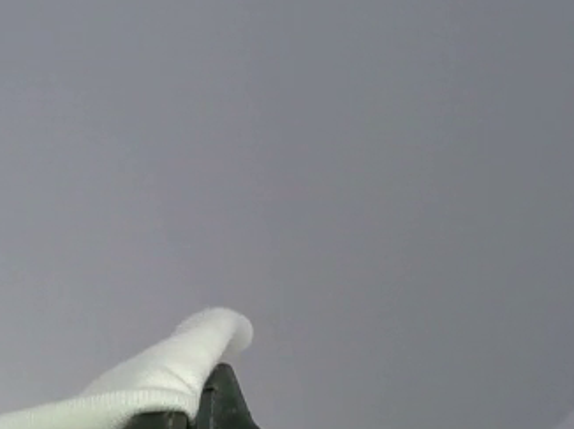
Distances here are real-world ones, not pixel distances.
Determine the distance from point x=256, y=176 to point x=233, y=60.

79 millimeters

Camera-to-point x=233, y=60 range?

412 millimeters

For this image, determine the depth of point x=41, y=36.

406 millimeters

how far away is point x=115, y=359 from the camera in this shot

569 millimeters

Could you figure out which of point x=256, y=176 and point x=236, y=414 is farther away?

Point x=256, y=176

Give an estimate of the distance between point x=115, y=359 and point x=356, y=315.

208 millimeters

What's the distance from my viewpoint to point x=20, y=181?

465 millimeters

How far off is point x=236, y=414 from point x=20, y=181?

402 millimeters

